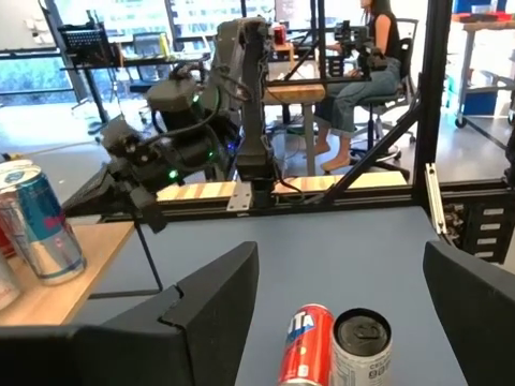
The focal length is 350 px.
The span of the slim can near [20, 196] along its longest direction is 5.2 inches.
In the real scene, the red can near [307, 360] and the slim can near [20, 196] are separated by 13.6 inches, point to point.
